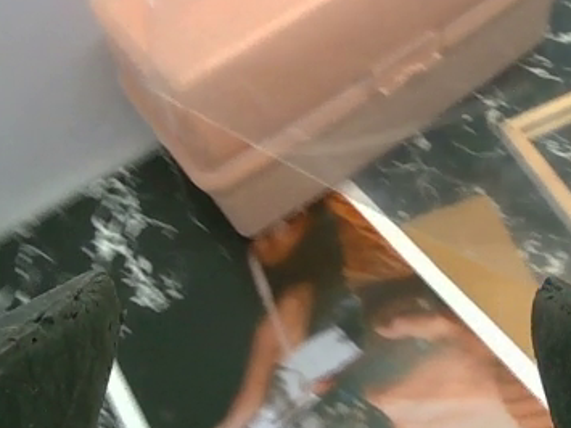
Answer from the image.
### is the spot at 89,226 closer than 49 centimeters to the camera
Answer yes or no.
no

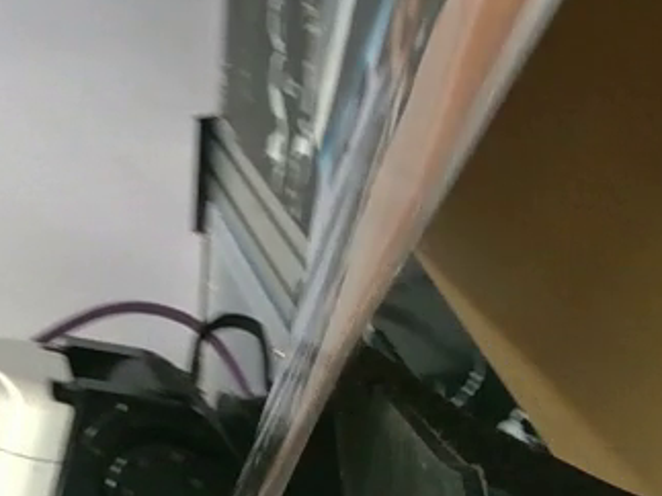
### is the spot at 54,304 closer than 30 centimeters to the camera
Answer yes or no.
no

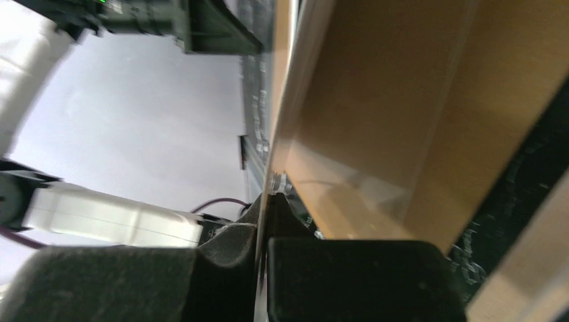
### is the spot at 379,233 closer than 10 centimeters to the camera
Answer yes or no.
no

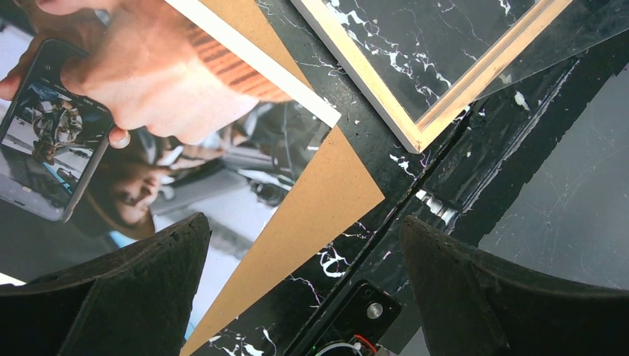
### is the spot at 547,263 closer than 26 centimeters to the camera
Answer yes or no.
no

